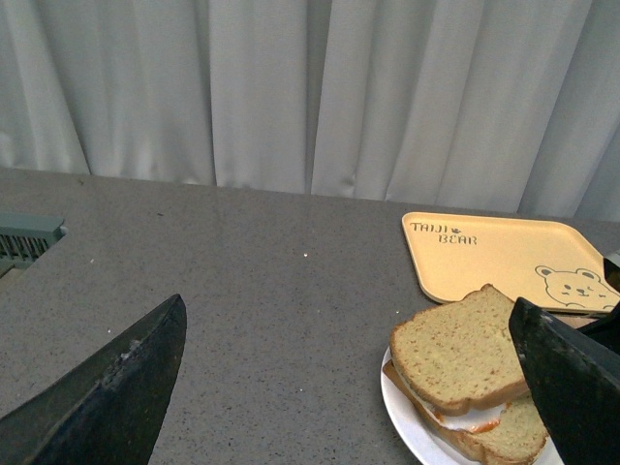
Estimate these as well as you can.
Question: How far should you strafe to line up with the top slice?
Answer: Roughly 11.7 centimeters right.

Question: How far should you strafe to line up with the plate at (427, 446)?
Answer: Roughly 8.8 centimeters right.

Question: tcp to the plate at (427, 446) along the approach axis, how far
Answer: Roughly 11.1 centimeters.

Question: remaining fingertip advance to the top slice?
Answer: The top slice: 16.6 centimeters.

Question: Which way, up or down in the wrist camera picture, should the jaws move so they point straight at the plate at (427, 446)?
Answer: Camera frame says down.

Question: Operator here: in the gripper camera, should I jog up or down to aim at the top slice?
Answer: Head down to aim at the top slice.

